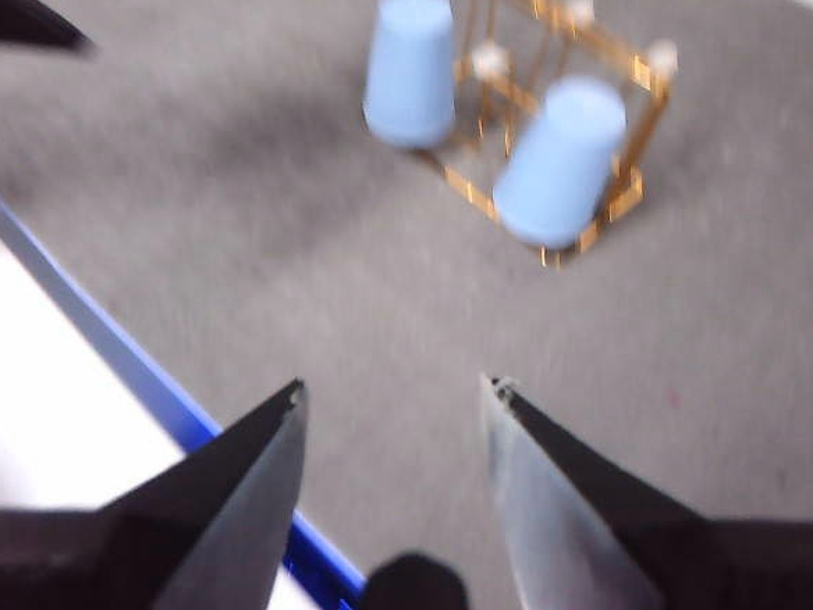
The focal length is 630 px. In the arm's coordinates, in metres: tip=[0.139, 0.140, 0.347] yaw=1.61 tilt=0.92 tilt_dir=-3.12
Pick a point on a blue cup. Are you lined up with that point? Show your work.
Blue cup: at (408, 102)
Where the gripper would land if lowered vertically: (384, 576)
Error right in the picture ~ 0.009 m
Error up in the picture ~ 0.341 m
Picture right, in the arm's axes = (cos(yaw), sin(yaw)) = (cos(1.61), sin(1.61)) = (-0.039, 0.999)
Picture up, in the arm's axes = (-sin(yaw), cos(yaw)) = (-0.999, -0.039)
Move = error right * picture right + error up * picture up = 0.009 * (-0.039, 0.999) + 0.341 * (-0.999, -0.039) = (-0.341, -0.004) m
Target = tip + move = (0.139, 0.140) + (-0.341, -0.004) = (-0.202, 0.136) m
Length of the move = sqrt((-0.341)**2 + (-0.004)**2) = 0.341 m
Lined up (within 0.02 m)? 0.341 >= 0.02, so no
